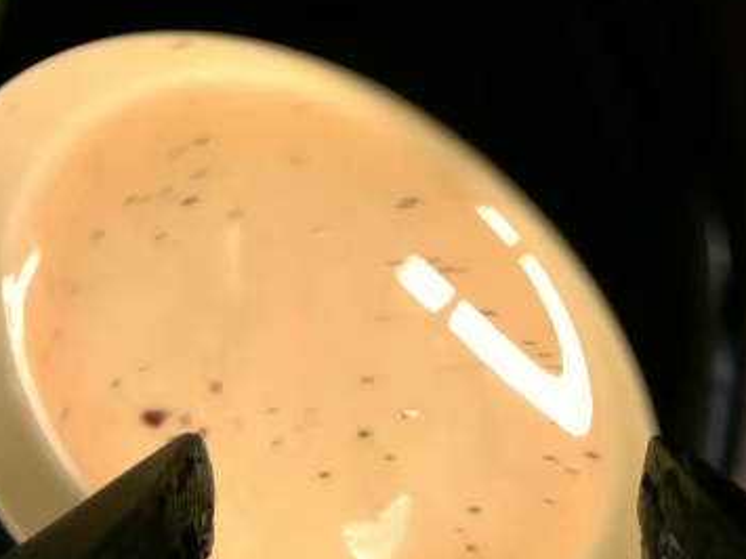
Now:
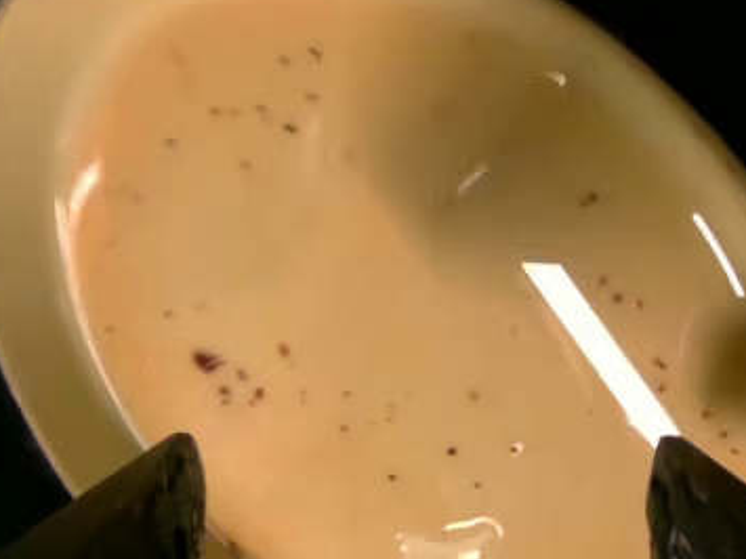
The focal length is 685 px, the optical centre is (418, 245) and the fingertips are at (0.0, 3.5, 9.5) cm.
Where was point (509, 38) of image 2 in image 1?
[324, 102]
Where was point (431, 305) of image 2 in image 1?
[321, 319]
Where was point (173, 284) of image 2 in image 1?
[116, 356]
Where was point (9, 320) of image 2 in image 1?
out of view
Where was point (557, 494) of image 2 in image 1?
[452, 453]
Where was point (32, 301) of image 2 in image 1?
out of view
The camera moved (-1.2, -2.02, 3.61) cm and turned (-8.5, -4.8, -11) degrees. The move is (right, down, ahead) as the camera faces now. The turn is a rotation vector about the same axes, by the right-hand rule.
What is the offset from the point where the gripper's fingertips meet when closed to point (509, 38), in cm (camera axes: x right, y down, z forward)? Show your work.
In image 1: (324, 102)
Lens distortion: small
Without the rotation = (324, 102) rotated by (8.5, 4.8, 11) degrees = (419, -17)
Shift in x = 419 - 509 = -90 px
Pixels from centre = 419 - 418 = 1 px
Depth = (focal length * move right - pixels from centre * move ahead) / shift = (685 * (-1.2) - 1 * 3.61) / (-90) = (-822 - 3.61) / (-90) = -825.61 / (-90) = 9.2 cm
Right of the camera = (x - centre x) * depth / focal length = (509 - 418) * 9.2 / 685 = 1.2 cm
Down from the camera = (y - centre y) * depth / focal length = (38 - 245) * 9.2 / 685 = -2.8 cm
Offset = (right, down, depth) - fingertips = (1.2, -2.8, 9.2) - (0.0, 3.5, 9.5) = (1.2, -6.3, -0.3) cm
Would the fingertips close on that exact spot? no
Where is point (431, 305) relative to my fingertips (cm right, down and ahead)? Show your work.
In image 1: (321, 319)
Lens distortion: small
Without the rotation = (321, 319) rotated by (8.5, 4.8, 11) degrees = (376, 203)
Shift in y = 203 - 305 = -102 px
Pixels from centre = 203 - 245 = -42 px
Depth = (focal length * move down - pixels from centre * move ahead) / shift = (685 * (-2.02) - (-42) * 3.61) / (-102) = (-1383.7 - (-151.62)) / (-102) = -1232.08 / (-102) = 12.1 cm
Right of the camera = (x - centre x) * depth / focal length = (431 - 418) * 12.1 / 685 = 0.2 cm
Down from the camera = (y - centre y) * depth / focal length = (305 - 245) * 12.1 / 685 = 1.1 cm
Offset = (right, down, depth) - fingertips = (0.2, 1.1, 12.1) - (0.0, 3.5, 9.5) = (0.2, -2.4, 2.6) cm
Would the fingertips close on that exact spot? no
